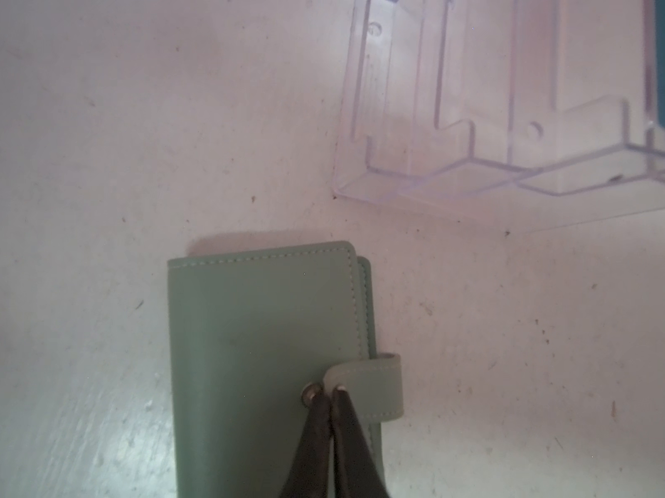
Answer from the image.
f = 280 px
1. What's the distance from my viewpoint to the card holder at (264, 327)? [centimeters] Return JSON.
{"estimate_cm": 10.2}
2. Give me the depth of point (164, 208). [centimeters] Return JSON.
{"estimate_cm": 11.1}
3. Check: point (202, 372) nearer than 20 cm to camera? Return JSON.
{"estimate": true}
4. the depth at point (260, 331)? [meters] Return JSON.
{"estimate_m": 0.102}
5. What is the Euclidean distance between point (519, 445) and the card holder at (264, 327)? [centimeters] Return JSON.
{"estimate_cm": 13.7}
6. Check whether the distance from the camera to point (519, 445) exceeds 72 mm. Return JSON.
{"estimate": true}
